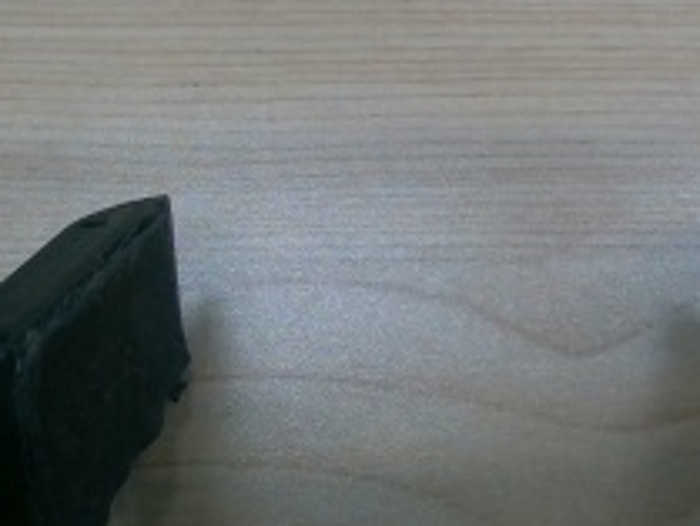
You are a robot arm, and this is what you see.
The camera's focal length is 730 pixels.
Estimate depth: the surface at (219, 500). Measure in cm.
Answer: Close to 9.8 centimetres.
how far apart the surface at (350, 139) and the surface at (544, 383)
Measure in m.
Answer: Straight line: 0.050 metres.
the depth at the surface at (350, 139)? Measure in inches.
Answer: It's roughly 4.7 inches from the lens.
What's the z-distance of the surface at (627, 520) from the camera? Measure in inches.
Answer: It's about 3.7 inches away.
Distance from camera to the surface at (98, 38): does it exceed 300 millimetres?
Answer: No.
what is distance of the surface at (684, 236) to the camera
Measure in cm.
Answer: 10.8 centimetres, roughly.
